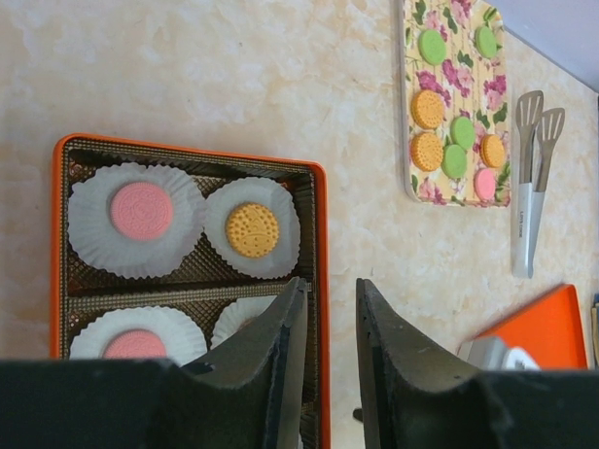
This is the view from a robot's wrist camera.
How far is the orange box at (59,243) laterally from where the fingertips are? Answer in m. Roughly 0.162 meters to the left for the orange box at (59,243).
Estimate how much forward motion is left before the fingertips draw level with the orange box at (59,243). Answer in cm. 7.4 centimeters ahead.
